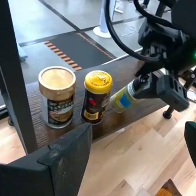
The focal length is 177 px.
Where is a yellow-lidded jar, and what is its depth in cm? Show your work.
Position in the image: (96, 96)
Endpoints: (85, 95), (108, 98)
Size in pixels = sqrt((108 - 85)**2 + (98 - 95)**2) = 23 px
Actual size ~ 4.5 cm
Distance = focal length * actual size / size in pixels = 177 * 4.5 / 23 = 34.6 cm
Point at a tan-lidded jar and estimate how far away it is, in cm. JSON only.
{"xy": [57, 96], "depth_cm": 29.0}
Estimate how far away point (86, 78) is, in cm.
31.3
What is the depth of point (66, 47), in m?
2.128
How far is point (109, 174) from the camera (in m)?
0.425
